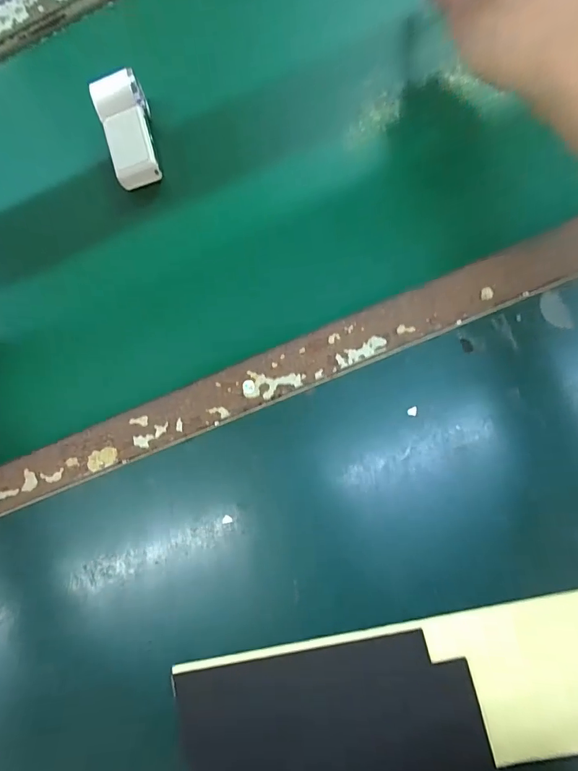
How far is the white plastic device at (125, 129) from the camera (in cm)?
37.5
